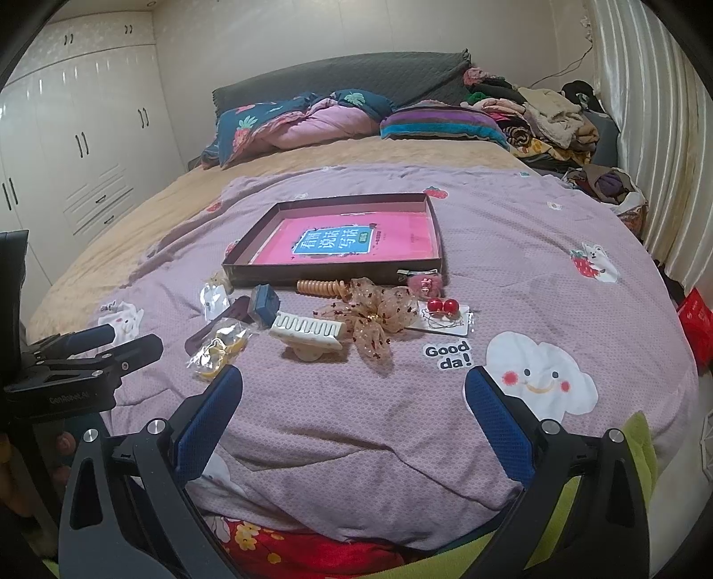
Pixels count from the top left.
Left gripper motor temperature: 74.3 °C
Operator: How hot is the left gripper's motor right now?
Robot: The left gripper's motor is at 74.3 °C.
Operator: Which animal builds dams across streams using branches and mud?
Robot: The beaver
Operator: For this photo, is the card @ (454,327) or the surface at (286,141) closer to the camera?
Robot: The card @ (454,327), by the look of it.
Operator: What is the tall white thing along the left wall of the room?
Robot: A wardrobe
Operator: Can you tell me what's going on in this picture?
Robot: A robot's grippers are held over a bed where a shallow box and an assortment of small items, including a ribbon bow, lie on a lilac cover, with white wardrobes and piled clothes behind.
